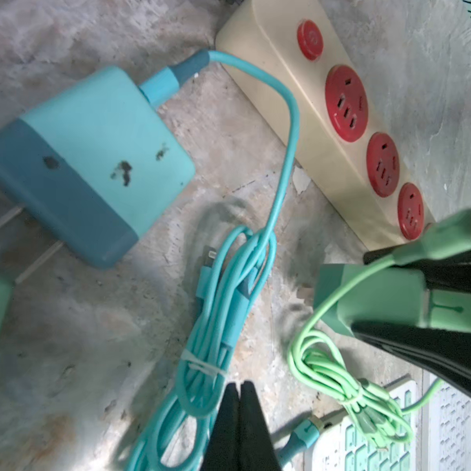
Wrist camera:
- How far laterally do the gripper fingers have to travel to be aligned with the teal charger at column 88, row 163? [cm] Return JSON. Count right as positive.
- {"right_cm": -4.1}
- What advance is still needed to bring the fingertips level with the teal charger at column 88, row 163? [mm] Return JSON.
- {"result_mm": 11}
